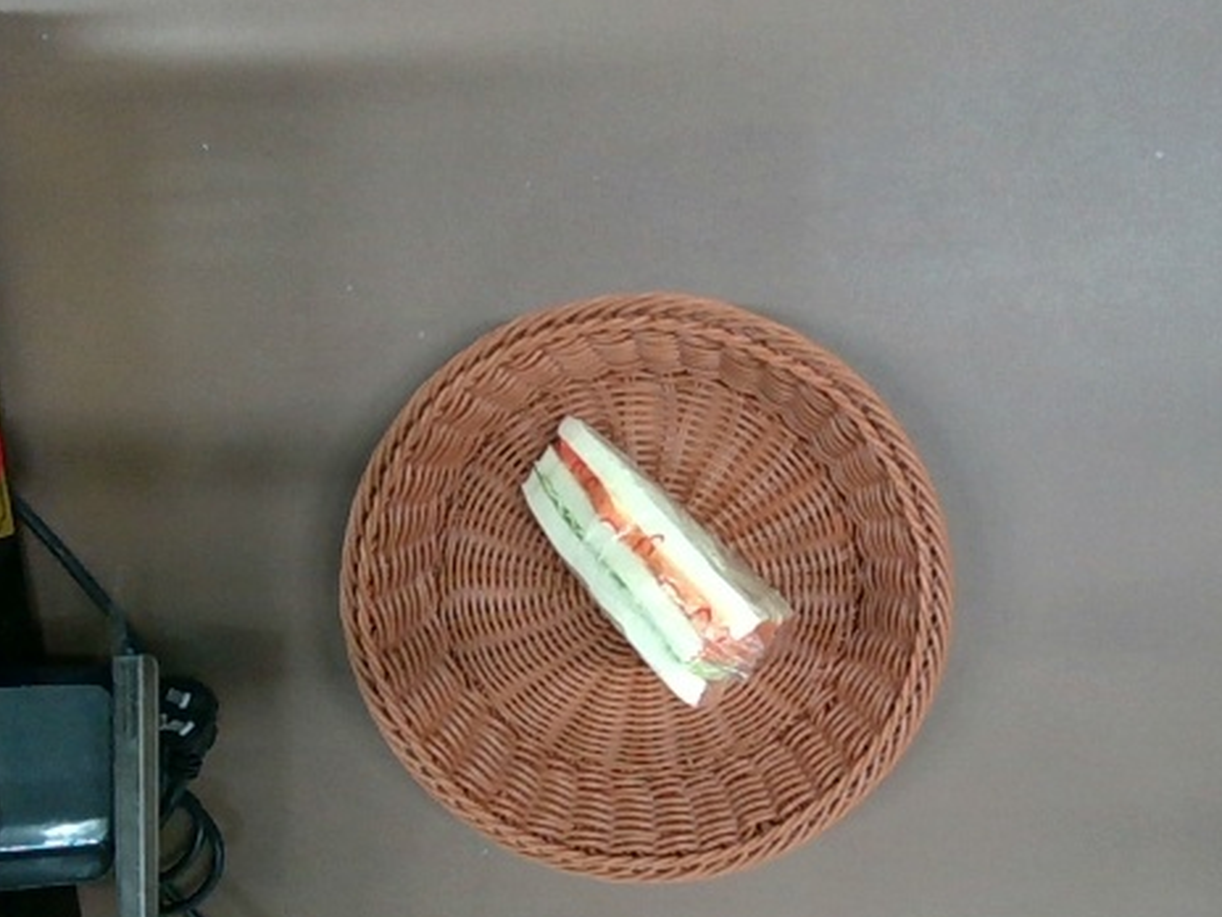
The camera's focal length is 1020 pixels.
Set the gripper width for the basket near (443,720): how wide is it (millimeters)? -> Looks like 293 millimeters.
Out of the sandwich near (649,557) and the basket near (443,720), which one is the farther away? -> That's the basket.
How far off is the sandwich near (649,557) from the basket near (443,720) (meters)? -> 0.164 meters
